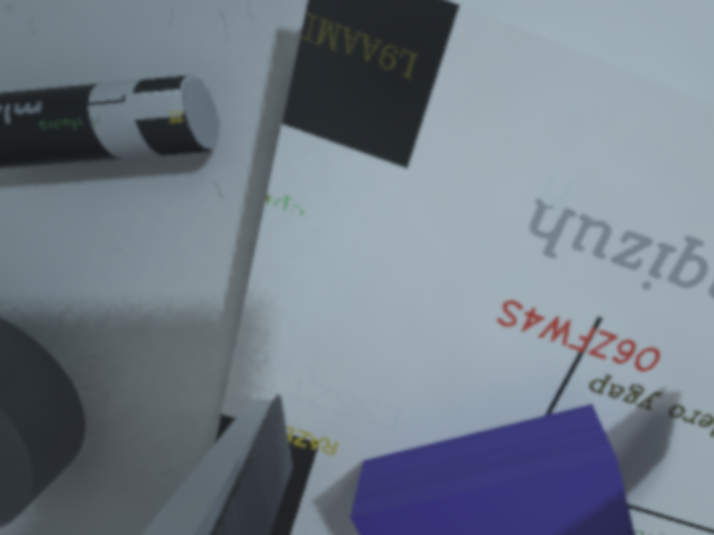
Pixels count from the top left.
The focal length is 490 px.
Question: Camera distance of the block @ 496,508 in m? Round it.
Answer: 0.09 meters from the camera.

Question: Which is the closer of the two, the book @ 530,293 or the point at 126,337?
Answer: The book @ 530,293 is nearer.

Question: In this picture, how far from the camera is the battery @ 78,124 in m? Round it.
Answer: Depth: 0.10 meters.

